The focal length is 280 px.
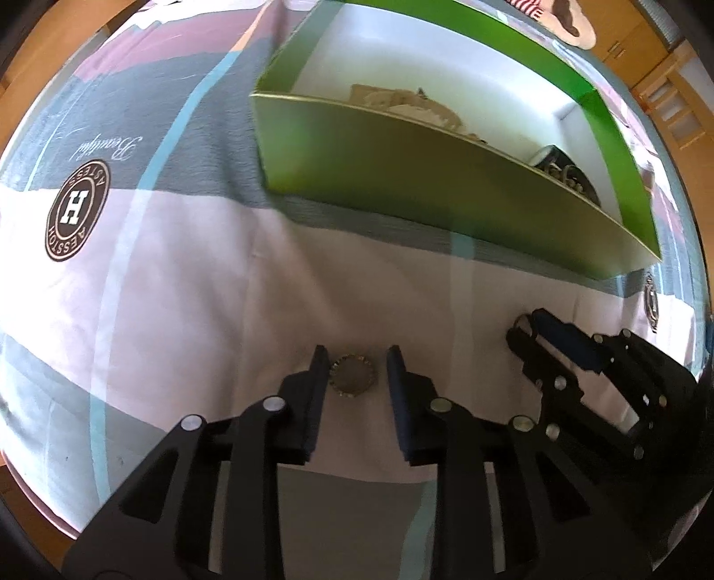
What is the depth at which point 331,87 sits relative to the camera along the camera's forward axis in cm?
16.1

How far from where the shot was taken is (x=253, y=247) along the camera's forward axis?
0.131 meters

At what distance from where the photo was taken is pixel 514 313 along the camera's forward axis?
15.0cm

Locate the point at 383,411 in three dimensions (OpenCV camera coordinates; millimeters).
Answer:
(14, 64, 126)

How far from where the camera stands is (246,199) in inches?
5.33

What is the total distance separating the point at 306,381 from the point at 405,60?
25.9cm

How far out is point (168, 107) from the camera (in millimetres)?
140

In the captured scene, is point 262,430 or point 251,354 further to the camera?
point 251,354

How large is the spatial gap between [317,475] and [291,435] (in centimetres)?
7.2

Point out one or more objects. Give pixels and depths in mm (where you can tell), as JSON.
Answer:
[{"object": "green box", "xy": [429, 188], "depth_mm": 114}, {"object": "beaded ring-shaped bracelet", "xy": [355, 375]}, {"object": "dark bracelet", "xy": [565, 172]}]

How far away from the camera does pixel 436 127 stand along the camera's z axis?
79mm

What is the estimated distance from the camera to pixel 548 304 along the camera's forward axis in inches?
6.16

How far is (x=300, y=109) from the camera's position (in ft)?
0.254

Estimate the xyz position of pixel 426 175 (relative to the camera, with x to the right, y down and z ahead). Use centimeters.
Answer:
(2.9, -4.5, 10.5)

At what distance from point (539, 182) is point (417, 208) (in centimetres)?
6.4

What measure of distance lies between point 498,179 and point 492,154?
0.017 metres

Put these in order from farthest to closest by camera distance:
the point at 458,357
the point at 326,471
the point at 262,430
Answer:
the point at 458,357 > the point at 326,471 > the point at 262,430

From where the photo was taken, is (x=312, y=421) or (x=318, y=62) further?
(x=318, y=62)
